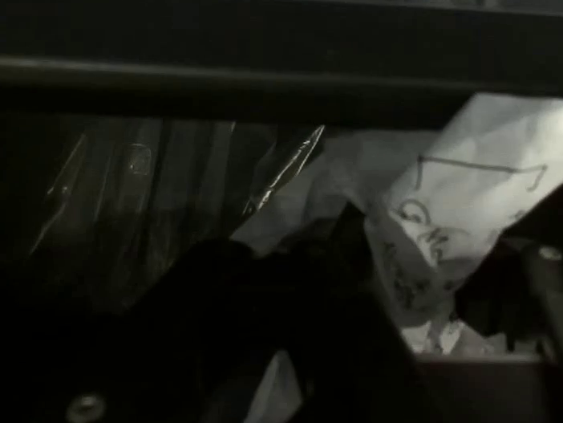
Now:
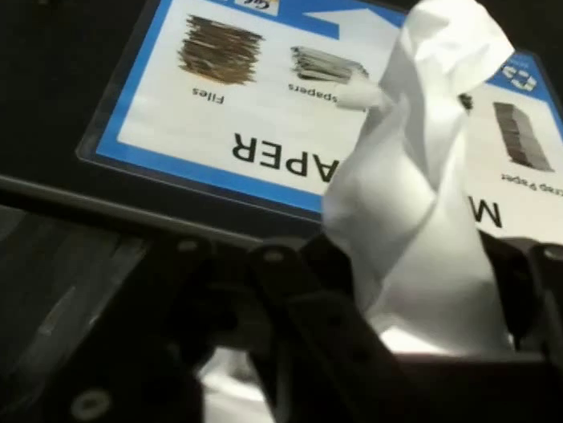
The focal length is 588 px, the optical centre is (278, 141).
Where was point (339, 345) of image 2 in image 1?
on the gripper
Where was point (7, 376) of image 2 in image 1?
[31, 253]
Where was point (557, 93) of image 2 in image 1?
out of view
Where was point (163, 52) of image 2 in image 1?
out of view
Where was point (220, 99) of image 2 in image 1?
out of view
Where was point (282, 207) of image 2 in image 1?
out of view
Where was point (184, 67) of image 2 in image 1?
out of view
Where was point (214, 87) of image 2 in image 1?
out of view
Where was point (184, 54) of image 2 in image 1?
out of view
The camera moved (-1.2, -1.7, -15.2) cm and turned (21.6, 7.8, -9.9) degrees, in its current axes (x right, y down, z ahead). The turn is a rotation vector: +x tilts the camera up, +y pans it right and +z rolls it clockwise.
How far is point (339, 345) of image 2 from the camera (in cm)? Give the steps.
Same point in image 1: it moves with the camera, so can't triangulate
Estimated depth ≈ 8.9 cm
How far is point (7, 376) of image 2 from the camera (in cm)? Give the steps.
Same point in image 1: (31, 253)
Lens distortion: small
Corrected for the turn = (31, 253) rotated by (-21.6, -7.8, 9.9) degrees = (-160, 467)
Parallax in x = -160 − 7 = -167 px
Pixels from centre = -160 − 278 = -438 px
Depth = (focal length × move right − pixels from centre × move ahead) ÷ parallax = (588 × (-1.2) − (-438) × (-15.2)) ÷ (-167) = (-705.6 − 6657.6) ÷ (-167) = -7363.2 ÷ (-167) = 44.1 cm
